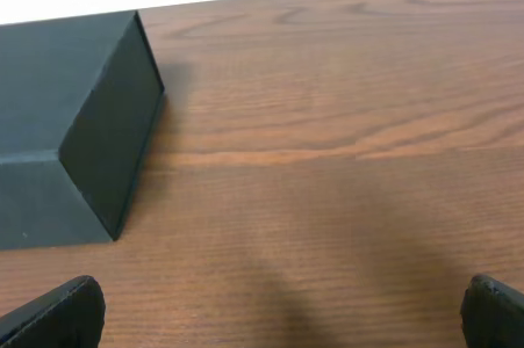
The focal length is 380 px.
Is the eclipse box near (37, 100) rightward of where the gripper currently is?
No.
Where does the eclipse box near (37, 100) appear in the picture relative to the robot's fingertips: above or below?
In the picture, the eclipse box near (37, 100) is above the robot's fingertips.
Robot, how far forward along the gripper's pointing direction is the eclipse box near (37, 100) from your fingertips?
Roughly 6.2 in ahead of the tips.
